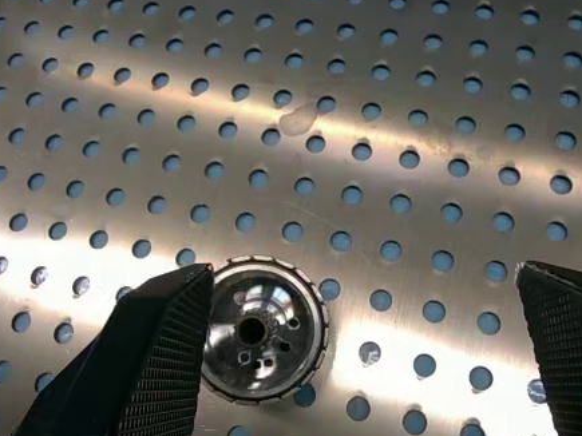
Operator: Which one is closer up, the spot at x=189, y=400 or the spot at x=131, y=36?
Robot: spot at x=189, y=400
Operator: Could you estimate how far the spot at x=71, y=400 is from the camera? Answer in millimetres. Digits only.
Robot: 63
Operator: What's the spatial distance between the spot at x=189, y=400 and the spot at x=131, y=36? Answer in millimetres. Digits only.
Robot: 199
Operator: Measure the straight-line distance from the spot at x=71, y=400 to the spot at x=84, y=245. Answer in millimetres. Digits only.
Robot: 157
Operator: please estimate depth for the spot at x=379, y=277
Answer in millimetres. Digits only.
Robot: 192
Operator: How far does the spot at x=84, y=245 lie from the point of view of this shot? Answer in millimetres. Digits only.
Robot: 210
